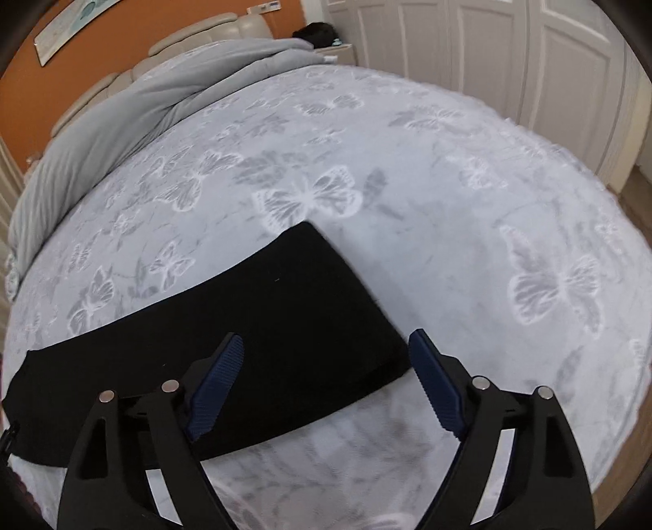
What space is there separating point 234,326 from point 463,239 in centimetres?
19.5

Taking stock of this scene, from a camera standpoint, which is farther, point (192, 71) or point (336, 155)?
point (192, 71)

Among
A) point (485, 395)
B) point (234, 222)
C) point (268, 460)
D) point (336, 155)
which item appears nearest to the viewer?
point (485, 395)

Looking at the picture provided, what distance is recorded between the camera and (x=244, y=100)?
1.922 feet

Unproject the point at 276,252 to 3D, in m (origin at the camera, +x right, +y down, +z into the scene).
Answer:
(-0.040, -0.010, 0.203)

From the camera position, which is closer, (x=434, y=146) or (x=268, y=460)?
(x=268, y=460)

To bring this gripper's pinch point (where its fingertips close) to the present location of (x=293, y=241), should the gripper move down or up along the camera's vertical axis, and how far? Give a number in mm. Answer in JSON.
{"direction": "up", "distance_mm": 56}

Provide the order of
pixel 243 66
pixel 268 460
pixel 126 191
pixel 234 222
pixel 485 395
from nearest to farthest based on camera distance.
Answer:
1. pixel 485 395
2. pixel 268 460
3. pixel 234 222
4. pixel 126 191
5. pixel 243 66

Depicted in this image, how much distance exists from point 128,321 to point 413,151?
37.2cm

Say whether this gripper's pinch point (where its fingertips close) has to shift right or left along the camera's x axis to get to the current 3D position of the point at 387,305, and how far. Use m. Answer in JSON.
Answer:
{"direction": "right", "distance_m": 0.042}

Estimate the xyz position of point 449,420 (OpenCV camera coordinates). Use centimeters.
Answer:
(4.2, 5.2, 6.5)

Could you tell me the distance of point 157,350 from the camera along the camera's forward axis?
171 millimetres

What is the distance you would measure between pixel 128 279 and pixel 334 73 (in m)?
0.727

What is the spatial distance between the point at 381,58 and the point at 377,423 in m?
1.757

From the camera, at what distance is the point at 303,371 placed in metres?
0.146

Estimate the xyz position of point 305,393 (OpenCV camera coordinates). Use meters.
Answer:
(-0.012, 0.078, 0.138)

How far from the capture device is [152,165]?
463 mm

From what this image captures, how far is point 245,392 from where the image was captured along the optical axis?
145 millimetres

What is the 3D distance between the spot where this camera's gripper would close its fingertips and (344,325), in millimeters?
29

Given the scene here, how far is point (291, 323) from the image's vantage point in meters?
0.164

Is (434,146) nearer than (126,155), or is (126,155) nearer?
(434,146)

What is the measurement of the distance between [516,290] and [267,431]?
0.672 feet

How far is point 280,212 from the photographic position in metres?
0.246

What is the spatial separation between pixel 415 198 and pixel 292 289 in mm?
143

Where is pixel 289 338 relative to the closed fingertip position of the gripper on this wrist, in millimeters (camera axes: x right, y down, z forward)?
(-24, 12, 30)

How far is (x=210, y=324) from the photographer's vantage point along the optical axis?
0.177 m

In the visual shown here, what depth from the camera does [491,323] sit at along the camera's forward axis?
0.145m
